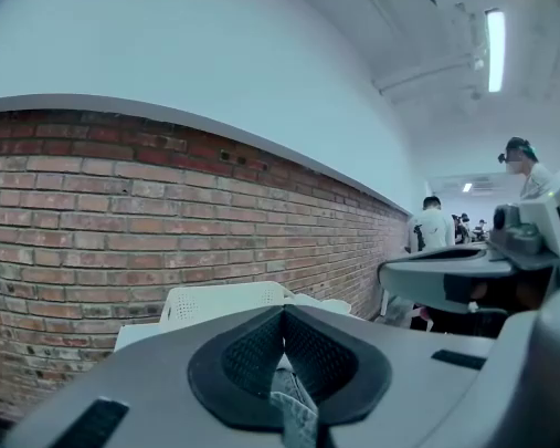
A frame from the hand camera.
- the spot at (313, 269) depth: 0.946 meters.
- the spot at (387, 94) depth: 1.698 meters.
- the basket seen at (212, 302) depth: 0.489 meters.
